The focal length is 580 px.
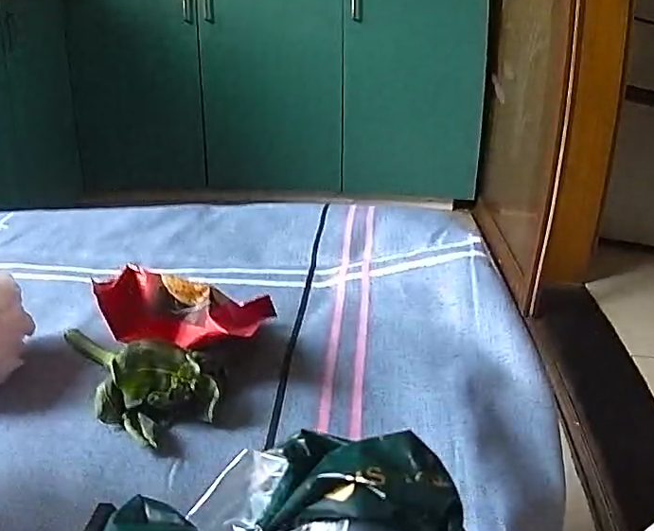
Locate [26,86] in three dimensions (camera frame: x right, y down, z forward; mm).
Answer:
(-795, -521, 1393)

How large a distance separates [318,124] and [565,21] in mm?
852

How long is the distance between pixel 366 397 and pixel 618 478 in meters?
0.788

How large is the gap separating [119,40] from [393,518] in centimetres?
180.0

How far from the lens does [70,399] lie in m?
0.249

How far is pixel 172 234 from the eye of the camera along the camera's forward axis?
1.384 ft

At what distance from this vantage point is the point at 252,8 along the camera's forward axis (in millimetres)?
1574

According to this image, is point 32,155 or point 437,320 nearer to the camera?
point 437,320

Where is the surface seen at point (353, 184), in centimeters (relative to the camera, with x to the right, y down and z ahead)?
(8.4, -25.6, 181.5)

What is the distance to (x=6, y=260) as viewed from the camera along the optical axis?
388 millimetres

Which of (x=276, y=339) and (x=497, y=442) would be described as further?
(x=276, y=339)

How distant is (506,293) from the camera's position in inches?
12.21

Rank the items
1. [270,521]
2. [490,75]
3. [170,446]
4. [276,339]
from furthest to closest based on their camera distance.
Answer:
[490,75] > [276,339] > [170,446] > [270,521]

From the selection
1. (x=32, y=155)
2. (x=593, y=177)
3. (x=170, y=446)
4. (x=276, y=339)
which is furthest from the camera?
(x=32, y=155)

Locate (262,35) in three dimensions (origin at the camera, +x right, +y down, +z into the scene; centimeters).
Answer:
(-17.4, -67.9, 161.0)

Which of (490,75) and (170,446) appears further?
(490,75)

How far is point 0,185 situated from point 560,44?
133.8 centimetres

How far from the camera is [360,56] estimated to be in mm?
1634

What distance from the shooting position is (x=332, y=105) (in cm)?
170.5

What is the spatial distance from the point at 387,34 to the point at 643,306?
1.021 metres

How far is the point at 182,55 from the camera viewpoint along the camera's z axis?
5.365 ft

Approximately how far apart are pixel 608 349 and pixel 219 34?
133.0 centimetres

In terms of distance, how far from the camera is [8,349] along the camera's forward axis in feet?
0.818
